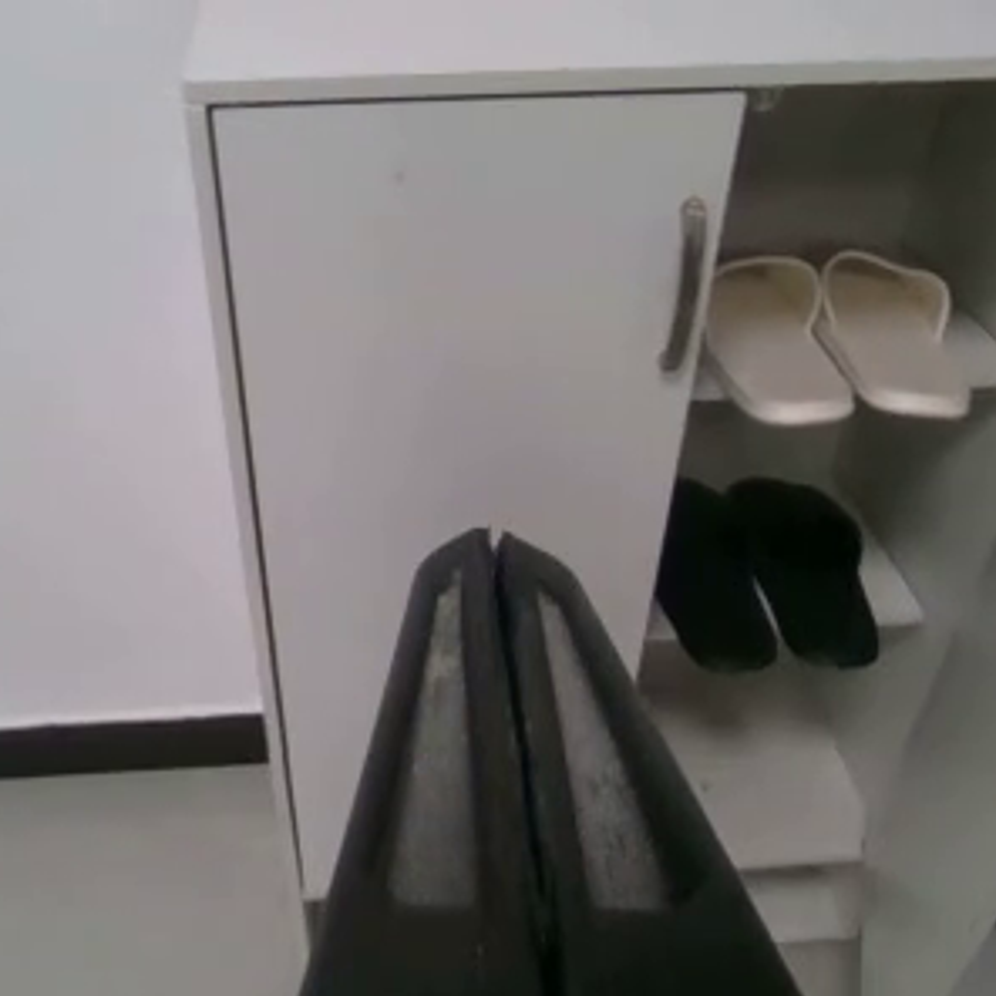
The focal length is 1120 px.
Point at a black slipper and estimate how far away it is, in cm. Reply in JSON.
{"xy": [799, 526], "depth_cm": 83.6}
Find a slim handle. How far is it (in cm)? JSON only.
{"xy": [694, 206], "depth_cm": 50.4}
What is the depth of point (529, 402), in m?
0.569
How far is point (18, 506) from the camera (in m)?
0.902
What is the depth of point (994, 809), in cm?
74.0
